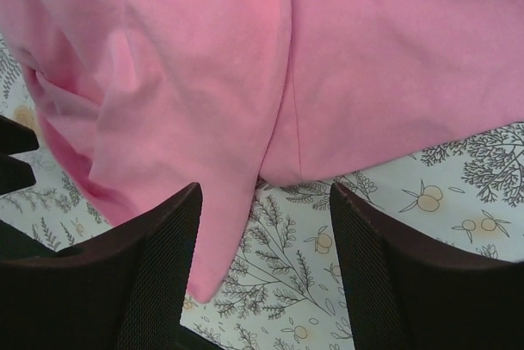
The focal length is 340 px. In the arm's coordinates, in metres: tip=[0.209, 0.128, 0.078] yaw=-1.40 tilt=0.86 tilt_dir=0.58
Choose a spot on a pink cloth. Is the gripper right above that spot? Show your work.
Pink cloth: at (217, 61)
Spot straight below the gripper: (311, 168)
Offset right in the image ≈ -0.046 m
Offset up in the image ≈ 0.063 m
Image right, in the arm's axes = (cos(yaw), sin(yaw)) = (cos(-1.40), sin(-1.40)) = (0.170, -0.985)
Image up, in the arm's axes = (-sin(yaw), cos(yaw)) = (0.985, 0.170)
Move = offset right × image right + offset up × image up = -0.046 × (0.170, -0.985) + 0.063 × (0.985, 0.170) = (0.054, 0.056) m
Goal = tip + move = (0.209, 0.128) + (0.054, 0.056) = (0.263, 0.184) m
Length of the move = √(0.054² + 0.056²) = 0.078 m
Lined up (within 0.02 m)? 0.078 ≥ 0.02, so no
